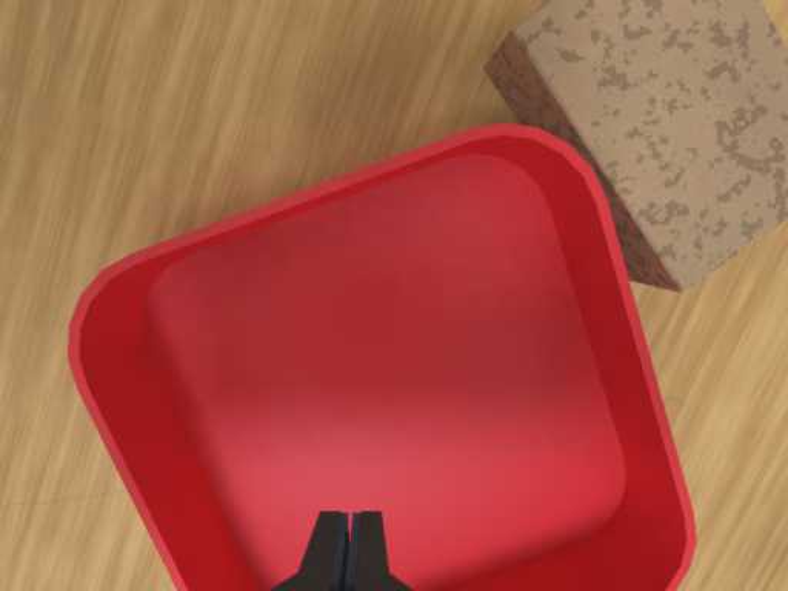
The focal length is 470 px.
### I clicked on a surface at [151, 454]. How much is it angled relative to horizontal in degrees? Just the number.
90

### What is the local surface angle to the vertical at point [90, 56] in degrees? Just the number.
90

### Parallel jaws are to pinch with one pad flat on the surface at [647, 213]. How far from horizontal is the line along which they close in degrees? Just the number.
90

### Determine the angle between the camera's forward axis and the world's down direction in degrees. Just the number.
9

